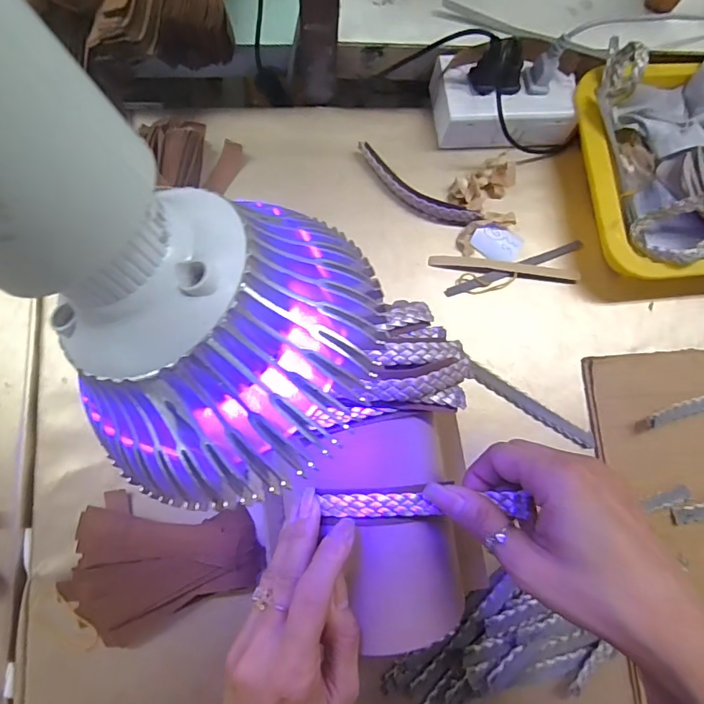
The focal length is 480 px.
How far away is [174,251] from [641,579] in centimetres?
23.0

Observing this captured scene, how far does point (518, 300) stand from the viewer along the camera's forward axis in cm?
42.0

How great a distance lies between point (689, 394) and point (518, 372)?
146 millimetres

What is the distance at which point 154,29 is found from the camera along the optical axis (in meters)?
0.363

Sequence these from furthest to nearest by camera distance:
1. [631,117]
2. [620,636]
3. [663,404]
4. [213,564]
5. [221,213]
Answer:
[631,117] > [663,404] > [213,564] > [620,636] > [221,213]

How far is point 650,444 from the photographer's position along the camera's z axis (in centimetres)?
39.8

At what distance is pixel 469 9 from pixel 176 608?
21.71 inches

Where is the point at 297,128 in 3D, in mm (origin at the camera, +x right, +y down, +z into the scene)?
(-49, -199, 431)

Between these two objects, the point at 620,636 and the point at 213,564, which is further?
the point at 213,564

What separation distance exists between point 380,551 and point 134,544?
7.77 inches

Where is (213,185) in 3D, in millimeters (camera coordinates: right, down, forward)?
(-122, -146, 423)

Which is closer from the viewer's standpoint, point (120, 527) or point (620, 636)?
point (620, 636)

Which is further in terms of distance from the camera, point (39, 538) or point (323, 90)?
point (323, 90)

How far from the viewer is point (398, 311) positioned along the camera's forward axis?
0.957 ft

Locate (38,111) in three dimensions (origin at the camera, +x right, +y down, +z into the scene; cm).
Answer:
(-4.1, -3.2, 6.4)

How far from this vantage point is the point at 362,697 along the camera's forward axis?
34.5 cm

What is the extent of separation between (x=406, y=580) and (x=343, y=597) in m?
0.037

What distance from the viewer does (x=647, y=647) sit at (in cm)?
20.0

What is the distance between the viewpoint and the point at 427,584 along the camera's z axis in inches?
10.54

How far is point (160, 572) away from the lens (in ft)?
1.108

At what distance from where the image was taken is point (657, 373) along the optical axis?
0.411 m

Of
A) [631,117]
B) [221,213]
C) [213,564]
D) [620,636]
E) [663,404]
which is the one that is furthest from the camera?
[631,117]

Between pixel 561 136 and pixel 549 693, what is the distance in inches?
18.24
